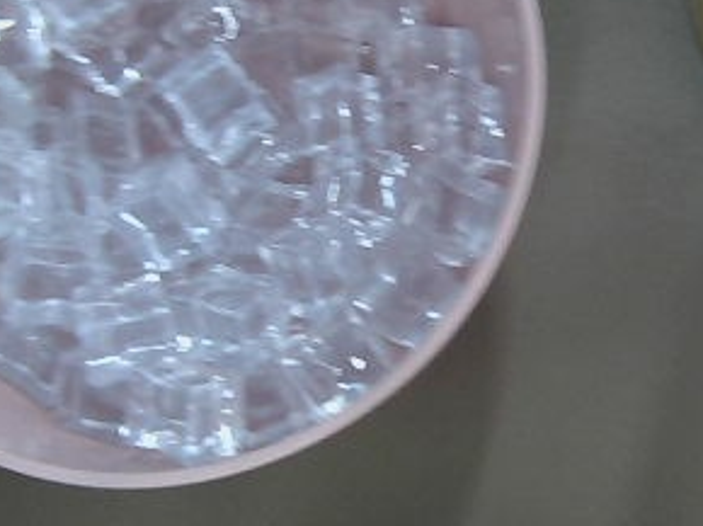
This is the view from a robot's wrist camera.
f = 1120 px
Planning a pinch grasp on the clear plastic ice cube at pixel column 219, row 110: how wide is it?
2.5 centimetres
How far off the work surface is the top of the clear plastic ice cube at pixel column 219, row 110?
4.4 centimetres
